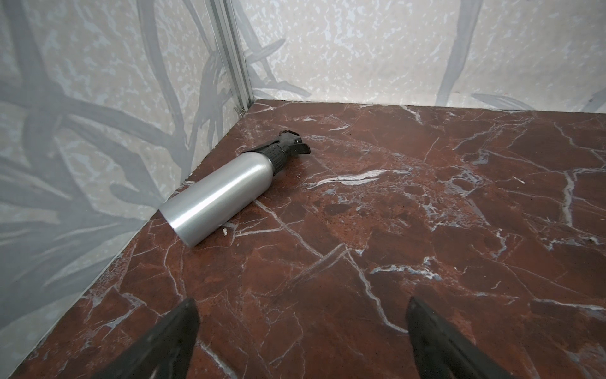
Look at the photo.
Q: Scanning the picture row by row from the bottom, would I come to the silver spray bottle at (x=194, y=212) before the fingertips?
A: No
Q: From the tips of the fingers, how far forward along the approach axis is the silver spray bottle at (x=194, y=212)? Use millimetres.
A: Roughly 107 mm
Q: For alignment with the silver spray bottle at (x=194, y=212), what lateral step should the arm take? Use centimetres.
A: Left by 9.7 cm
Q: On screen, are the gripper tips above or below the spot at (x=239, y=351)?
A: Above
